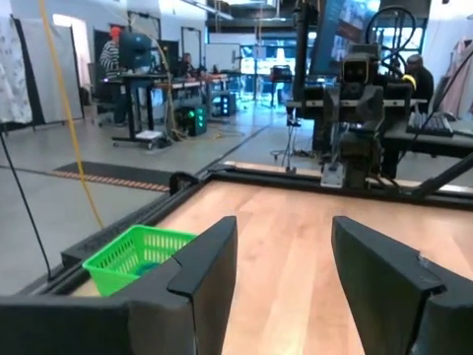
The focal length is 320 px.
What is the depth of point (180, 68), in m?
4.908
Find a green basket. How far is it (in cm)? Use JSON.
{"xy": [136, 258], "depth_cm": 46.7}
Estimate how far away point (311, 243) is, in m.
0.553
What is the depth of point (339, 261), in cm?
10.0
